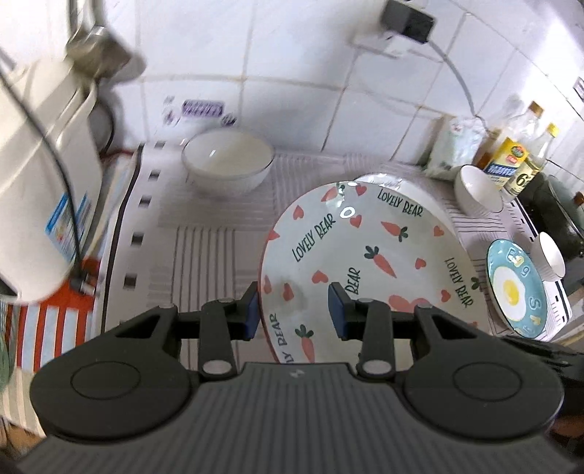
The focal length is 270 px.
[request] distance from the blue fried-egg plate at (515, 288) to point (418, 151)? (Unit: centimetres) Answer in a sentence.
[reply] The distance from the blue fried-egg plate at (515, 288) to point (418, 151) is 32.6 centimetres.
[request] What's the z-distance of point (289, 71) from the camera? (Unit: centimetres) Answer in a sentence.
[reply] From the look of it, point (289, 71) is 33.2 centimetres from the camera.
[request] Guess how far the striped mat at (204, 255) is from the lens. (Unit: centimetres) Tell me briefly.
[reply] The striped mat at (204, 255) sits 30.8 centimetres from the camera.
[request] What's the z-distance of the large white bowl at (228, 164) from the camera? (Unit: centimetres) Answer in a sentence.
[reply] The large white bowl at (228, 164) is at a depth of 37.8 centimetres.
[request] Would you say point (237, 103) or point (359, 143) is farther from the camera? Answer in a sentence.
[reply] As for point (237, 103) and point (359, 143), the farther away is point (359, 143).
